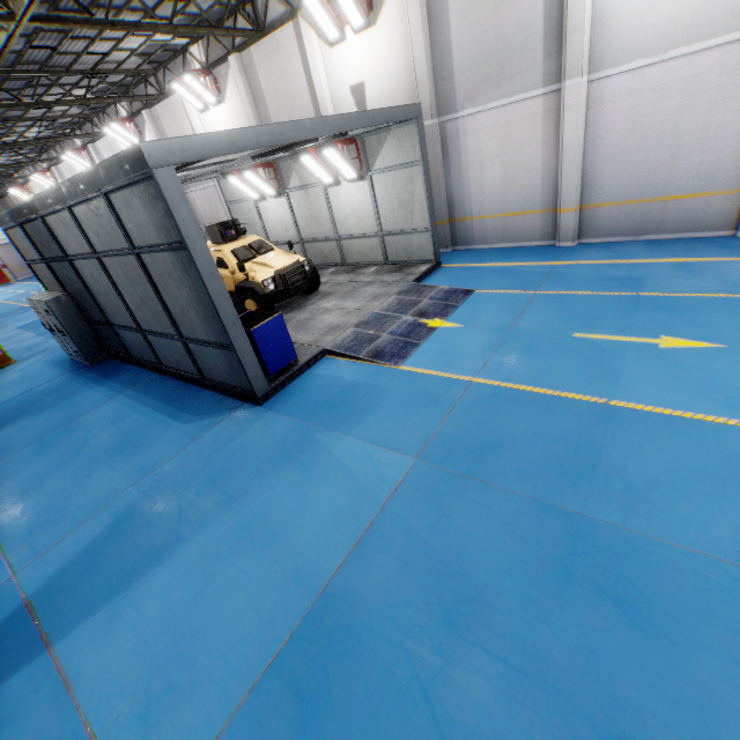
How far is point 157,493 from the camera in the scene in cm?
577

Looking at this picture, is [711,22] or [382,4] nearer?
[711,22]

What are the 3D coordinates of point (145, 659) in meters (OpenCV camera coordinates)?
(-2.24, 2.89, 3.69)

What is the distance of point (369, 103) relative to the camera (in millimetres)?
12547

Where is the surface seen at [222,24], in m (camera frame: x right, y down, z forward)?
(-4.89, -11.46, 12.28)

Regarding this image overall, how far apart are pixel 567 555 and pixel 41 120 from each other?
30.9m

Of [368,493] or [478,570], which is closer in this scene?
[478,570]

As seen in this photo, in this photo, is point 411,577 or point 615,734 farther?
point 411,577

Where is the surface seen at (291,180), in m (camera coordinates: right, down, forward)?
(-2.90, -7.01, 13.73)

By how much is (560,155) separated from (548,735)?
1204 cm

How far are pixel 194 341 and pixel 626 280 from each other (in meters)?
9.52

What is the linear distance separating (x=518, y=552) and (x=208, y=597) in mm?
3384

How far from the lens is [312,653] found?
3.40m

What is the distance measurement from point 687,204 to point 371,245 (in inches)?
349

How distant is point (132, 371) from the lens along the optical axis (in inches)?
409

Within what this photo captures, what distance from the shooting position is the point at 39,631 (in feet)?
13.8

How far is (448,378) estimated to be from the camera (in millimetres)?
6664

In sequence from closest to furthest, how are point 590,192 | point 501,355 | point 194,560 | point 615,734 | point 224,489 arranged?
point 615,734, point 194,560, point 224,489, point 501,355, point 590,192

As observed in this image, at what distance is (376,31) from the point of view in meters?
11.3

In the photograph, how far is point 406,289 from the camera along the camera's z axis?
34.7 ft

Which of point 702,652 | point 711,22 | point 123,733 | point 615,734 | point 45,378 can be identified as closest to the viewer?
point 615,734

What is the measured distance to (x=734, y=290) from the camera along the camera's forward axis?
23.1ft

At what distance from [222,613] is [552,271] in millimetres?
10138
